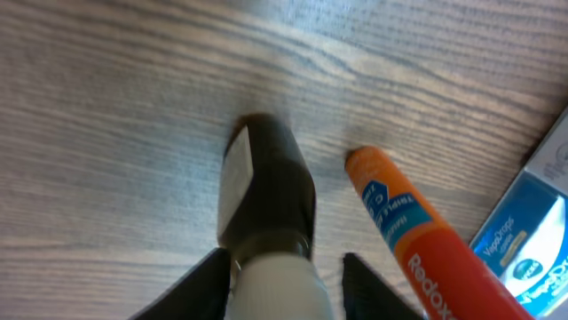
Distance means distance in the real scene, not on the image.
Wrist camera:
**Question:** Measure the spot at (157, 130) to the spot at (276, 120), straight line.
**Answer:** 2.6 inches.

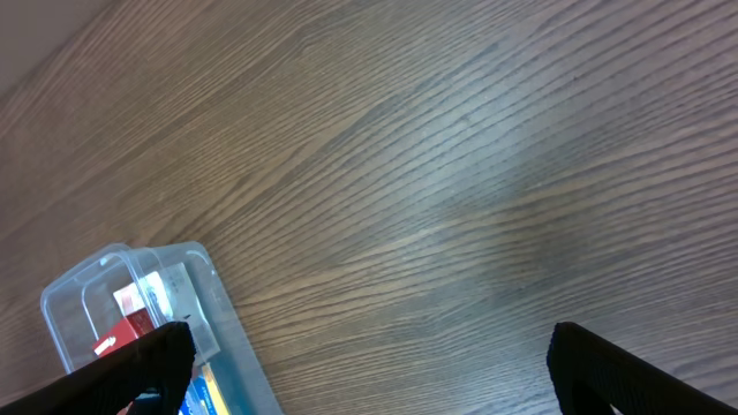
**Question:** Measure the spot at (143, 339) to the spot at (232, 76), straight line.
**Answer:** 14.1 inches.

